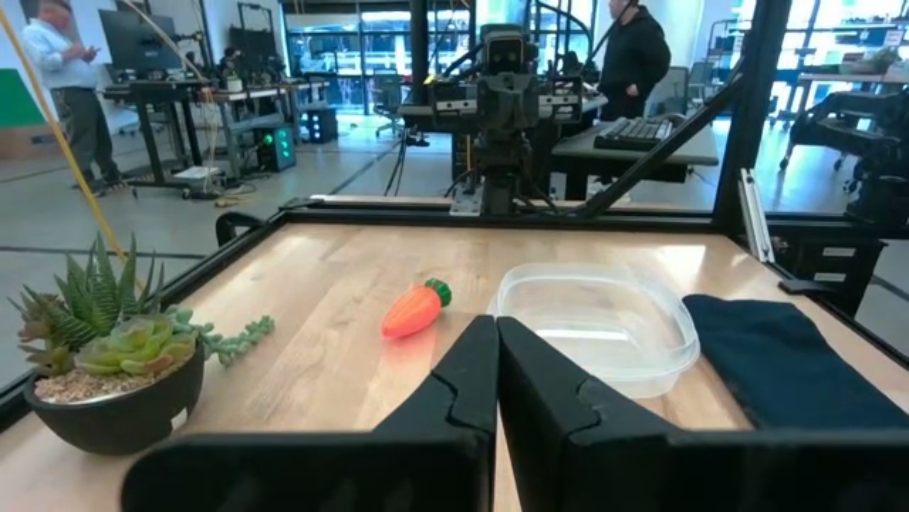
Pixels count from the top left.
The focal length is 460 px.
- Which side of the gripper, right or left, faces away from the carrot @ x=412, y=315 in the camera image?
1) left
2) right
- 2) right
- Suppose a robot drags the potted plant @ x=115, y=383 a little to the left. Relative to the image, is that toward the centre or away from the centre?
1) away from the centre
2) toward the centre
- 1) away from the centre
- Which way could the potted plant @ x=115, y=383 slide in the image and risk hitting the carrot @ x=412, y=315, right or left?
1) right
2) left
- 1) right
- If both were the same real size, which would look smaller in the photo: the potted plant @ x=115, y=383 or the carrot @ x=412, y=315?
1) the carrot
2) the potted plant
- 1) the carrot
